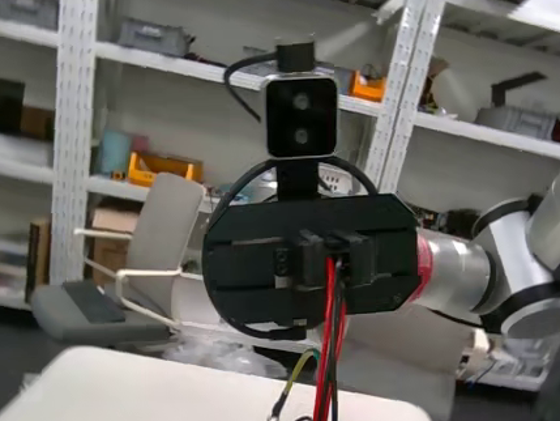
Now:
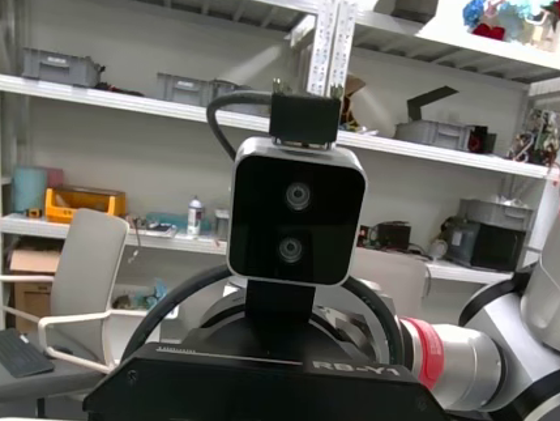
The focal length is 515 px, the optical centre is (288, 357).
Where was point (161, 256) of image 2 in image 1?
hidden
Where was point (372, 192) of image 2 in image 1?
[446, 179]
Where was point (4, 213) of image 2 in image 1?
[91, 174]
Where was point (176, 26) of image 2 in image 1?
[266, 0]
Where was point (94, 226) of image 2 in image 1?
[172, 189]
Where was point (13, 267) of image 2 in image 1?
[95, 224]
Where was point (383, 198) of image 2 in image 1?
[456, 185]
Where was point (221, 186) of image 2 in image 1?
hidden
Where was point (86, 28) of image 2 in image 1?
out of view
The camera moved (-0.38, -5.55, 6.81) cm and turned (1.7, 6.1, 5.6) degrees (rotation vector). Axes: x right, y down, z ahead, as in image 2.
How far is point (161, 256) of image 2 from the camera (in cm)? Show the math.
In image 1: hidden, so can't triangulate
Depth ≈ 263.8 cm
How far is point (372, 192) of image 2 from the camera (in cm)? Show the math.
In image 1: (446, 179)
Lens distortion: small
Without the rotation = (446, 179) rotated by (-1.7, -6.1, -5.6) degrees = (370, 189)
Shift in y = 189 - 192 = -3 px, too small to triangulate
Depth ≈ 291.0 cm
